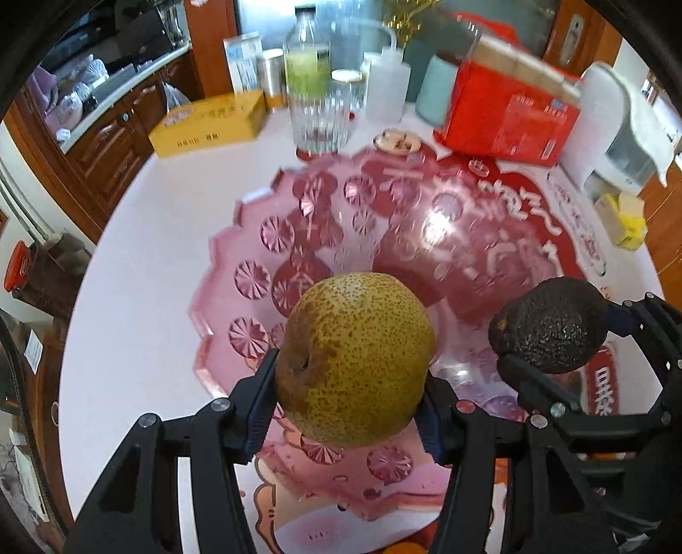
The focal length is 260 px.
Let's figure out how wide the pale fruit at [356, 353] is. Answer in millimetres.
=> approx. 55 millimetres
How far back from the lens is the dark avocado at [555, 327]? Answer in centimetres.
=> approx. 9.4 centimetres
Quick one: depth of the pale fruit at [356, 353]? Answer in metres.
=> approx. 0.080 metres
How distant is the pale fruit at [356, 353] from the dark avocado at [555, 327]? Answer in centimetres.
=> approx. 10.0 centimetres
